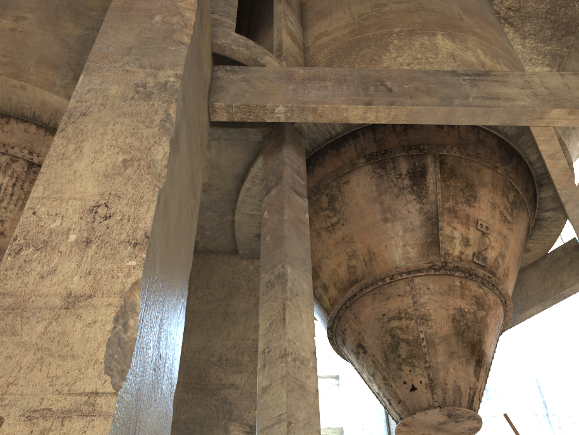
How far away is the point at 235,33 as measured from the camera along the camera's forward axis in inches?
221

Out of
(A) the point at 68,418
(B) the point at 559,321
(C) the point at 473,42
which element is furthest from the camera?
(B) the point at 559,321

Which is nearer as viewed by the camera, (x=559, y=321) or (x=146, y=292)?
(x=146, y=292)

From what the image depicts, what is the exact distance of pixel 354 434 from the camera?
42.1 meters

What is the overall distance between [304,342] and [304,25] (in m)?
4.61

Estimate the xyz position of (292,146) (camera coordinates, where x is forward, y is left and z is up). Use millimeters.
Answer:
(5696, -35, 692)

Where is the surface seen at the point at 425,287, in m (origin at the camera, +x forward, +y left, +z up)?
(5.28, -1.30, -0.67)

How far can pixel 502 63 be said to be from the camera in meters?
6.32

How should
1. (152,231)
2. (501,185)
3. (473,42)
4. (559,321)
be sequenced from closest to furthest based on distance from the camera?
(152,231) → (501,185) → (473,42) → (559,321)

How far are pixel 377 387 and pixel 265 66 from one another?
130 inches

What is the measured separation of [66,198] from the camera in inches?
109

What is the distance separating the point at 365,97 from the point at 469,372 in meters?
2.70

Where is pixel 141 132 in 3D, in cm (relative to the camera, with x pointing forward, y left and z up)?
(319, 82, 47)

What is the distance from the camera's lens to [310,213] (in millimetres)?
6144

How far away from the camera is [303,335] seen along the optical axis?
4039 mm

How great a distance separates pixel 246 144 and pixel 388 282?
2.20m

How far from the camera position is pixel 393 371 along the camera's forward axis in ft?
16.9

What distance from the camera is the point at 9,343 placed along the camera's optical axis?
213 cm

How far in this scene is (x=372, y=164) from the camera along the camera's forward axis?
584 centimetres

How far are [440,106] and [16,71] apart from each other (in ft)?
13.3

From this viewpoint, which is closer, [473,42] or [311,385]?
[311,385]

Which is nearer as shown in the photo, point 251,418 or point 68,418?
point 68,418

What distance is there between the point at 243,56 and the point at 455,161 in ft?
7.66
